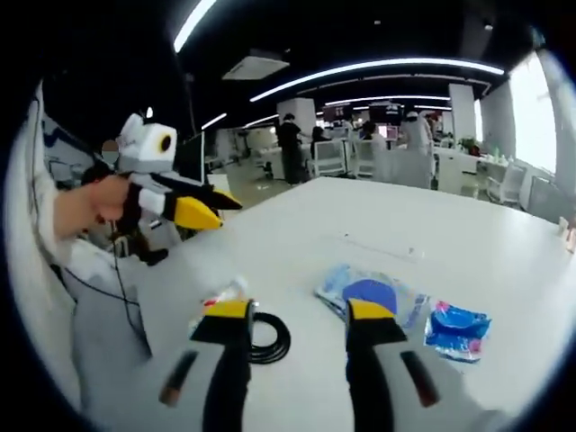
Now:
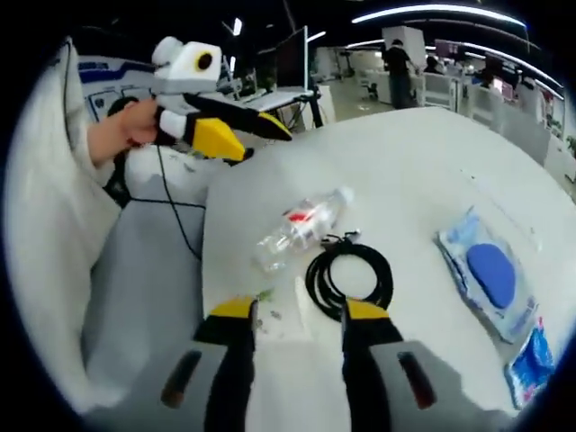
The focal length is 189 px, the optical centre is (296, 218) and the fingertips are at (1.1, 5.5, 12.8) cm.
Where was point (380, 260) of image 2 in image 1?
[276, 320]
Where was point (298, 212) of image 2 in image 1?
[210, 299]
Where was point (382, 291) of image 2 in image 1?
[282, 339]
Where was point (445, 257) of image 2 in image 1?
[325, 302]
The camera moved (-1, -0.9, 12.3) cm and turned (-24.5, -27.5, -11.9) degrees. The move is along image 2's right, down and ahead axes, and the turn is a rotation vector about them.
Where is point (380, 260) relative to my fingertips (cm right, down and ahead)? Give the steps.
Match in image 1: (276, 320)
Lens distortion: too large to triangulate
Depth by eye ≈ 22.3 cm
Right of the camera ≈ 10.8 cm
Down from the camera ≈ 5.4 cm
Offset = (right, down, depth) - fingertips = (10.8, 5.4, 22.3) - (1.1, 5.5, 12.8) = (9.7, -0.1, 9.5) cm
Would the fingertips close on that exact spot? no
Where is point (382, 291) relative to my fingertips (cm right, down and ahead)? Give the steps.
Match in image 1: (282, 339)
Lens distortion: too large to triangulate
Depth by eye ≈ 19.5 cm
Right of the camera ≈ 10.0 cm
Down from the camera ≈ 8.6 cm
Offset = (right, down, depth) - fingertips = (10.0, 8.6, 19.5) - (1.1, 5.5, 12.8) = (8.9, 3.1, 6.7) cm
Would the fingertips close on that exact spot? no
